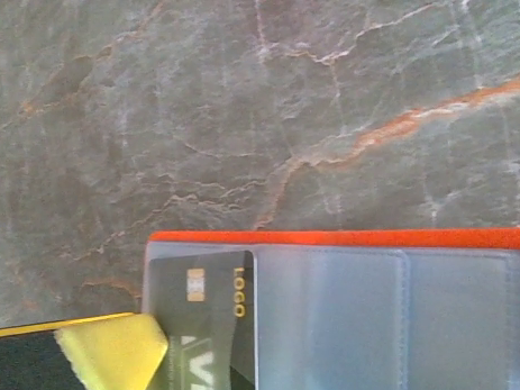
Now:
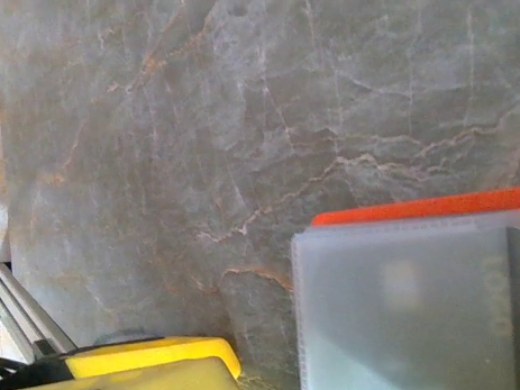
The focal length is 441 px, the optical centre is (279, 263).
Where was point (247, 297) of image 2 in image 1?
[100, 305]
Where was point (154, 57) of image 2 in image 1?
[32, 105]
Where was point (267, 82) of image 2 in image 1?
[126, 137]
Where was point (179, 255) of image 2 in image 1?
[40, 274]
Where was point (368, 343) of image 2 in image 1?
[185, 323]
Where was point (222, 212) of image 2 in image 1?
[84, 236]
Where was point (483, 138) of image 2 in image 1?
[258, 187]
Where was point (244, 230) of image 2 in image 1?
[101, 250]
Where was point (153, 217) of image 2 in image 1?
[18, 240]
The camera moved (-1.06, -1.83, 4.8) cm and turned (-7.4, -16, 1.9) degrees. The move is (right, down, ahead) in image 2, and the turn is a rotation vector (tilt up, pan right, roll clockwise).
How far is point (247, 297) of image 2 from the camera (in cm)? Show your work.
In image 1: (100, 305)
Lens distortion: small
Corrected for the turn = (100, 305) rotated by (7.4, 16, -1.9) degrees = (233, 250)
Shift in y = 250 − 297 = -47 px
Pixels from centre = 250 − 263 = -13 px
Depth = (focal length × move down − pixels from centre × move ahead) ÷ shift = (441 × (-1.83) − (-13) × 4.8) ÷ (-47) = (-807.03 − (-62.4)) ÷ (-47) = -744.63 ÷ (-47) = 15.8 cm
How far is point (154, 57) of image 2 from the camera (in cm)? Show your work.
In image 1: (32, 105)
Lens distortion: small
Corrected for the turn = (32, 105) rotated by (7.4, 16, -1.9) degrees = (162, 65)
Shift in x = 162 − 154 = 8 px, too small to triangulate
Estimated depth ≈ 19.2 cm
